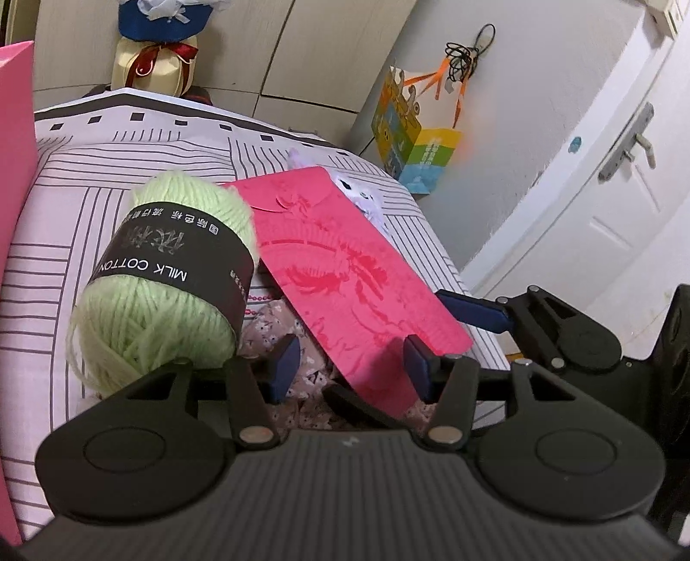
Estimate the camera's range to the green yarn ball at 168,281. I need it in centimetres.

10.1 centimetres

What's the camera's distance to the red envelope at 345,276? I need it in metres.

0.188 metres

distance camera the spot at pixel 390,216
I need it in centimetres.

33.8 centimetres

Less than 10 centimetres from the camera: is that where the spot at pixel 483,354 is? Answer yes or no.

No

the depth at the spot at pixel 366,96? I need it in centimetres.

95.9 centimetres

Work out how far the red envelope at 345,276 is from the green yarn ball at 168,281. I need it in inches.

4.2 inches

